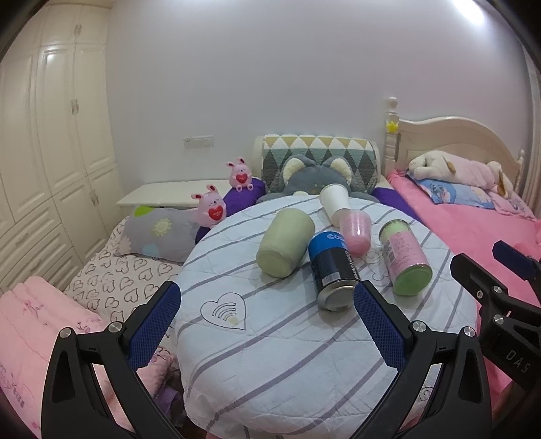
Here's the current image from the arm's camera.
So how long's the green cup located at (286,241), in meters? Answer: Probably 0.122 m.
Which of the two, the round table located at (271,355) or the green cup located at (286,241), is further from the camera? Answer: The green cup is farther.
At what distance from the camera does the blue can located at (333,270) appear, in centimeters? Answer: About 25.0 cm.
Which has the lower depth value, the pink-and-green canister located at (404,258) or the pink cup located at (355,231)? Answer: That's the pink-and-green canister.
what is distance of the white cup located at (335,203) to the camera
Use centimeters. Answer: Depth: 43.5 cm.
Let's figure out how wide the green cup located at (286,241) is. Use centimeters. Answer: I'd say 7.3 cm.
